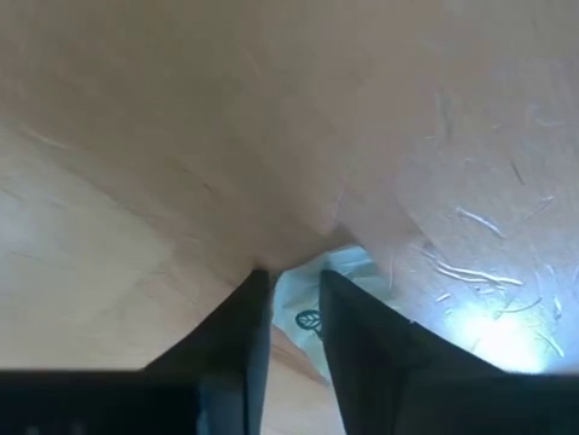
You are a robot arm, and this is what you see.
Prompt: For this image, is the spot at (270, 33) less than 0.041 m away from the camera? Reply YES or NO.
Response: NO

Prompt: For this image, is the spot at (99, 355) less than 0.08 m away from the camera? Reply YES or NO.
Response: NO

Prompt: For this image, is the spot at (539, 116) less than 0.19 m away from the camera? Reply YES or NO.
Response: YES

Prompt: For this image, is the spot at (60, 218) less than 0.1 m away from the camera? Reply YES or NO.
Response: YES

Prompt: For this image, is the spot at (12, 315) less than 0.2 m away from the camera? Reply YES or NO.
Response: YES

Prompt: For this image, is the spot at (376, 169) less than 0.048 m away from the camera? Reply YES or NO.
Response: NO

